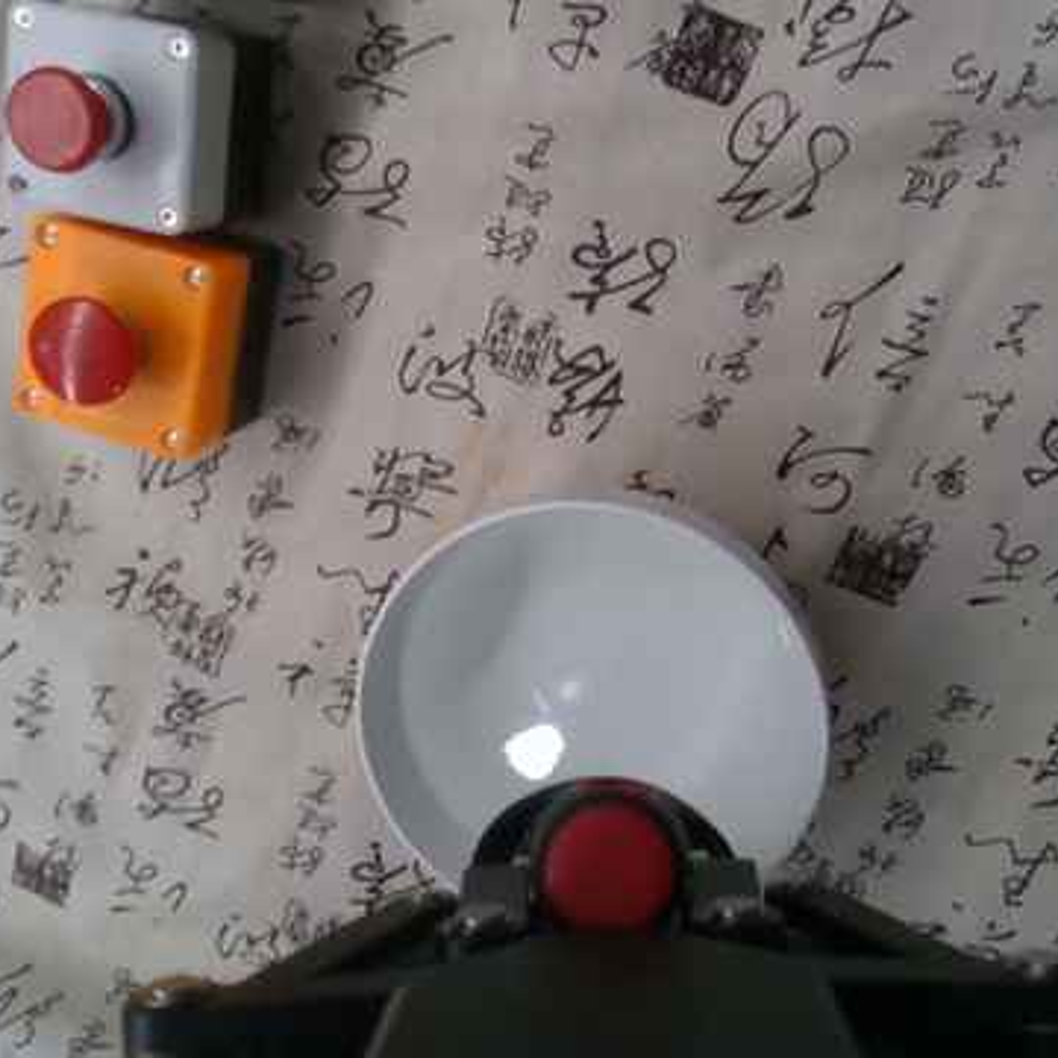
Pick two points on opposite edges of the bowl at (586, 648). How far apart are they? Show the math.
True size ~ 17.9 cm
Opposite edges: (359, 697), (820, 680)
Size in the image = sqrt((820 - 359)**2 + (697 - 680)**2) = 461 px
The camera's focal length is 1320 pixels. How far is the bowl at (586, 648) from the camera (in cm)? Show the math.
Distance = focal length * true size / size in the image = 1320 * 17.9 / 461 = 51.3 cm
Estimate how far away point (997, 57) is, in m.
0.477
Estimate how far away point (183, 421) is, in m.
0.514
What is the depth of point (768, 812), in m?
0.521
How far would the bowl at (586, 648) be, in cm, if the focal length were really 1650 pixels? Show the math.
Distance = focal length * true size / size in the image = 1650 * 17.9 / 461 = 64.1 cm
